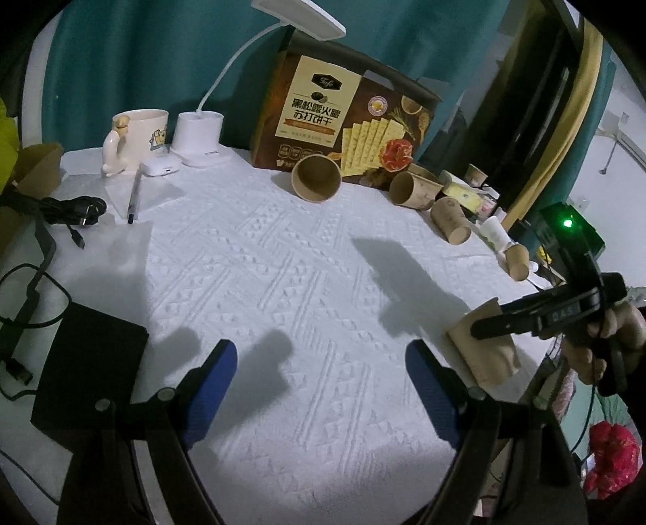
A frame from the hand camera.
At which pixel can you see the white-clothed bench, and how far away, in centimetres? (Use 'None' if it's out of view.)

(306, 258), 26.8 cm

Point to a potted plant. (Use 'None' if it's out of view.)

None

Give me the depth of the surface at (204, 167). Use centimetres. Reply in plain English.

That's 34.4 cm.

What distance separates the surface at (329, 288) from the cracker box near (343, 120) in centimetres? Reply in plain English. (Use 'None' if it's out of view.)

Just about 31.4 cm.

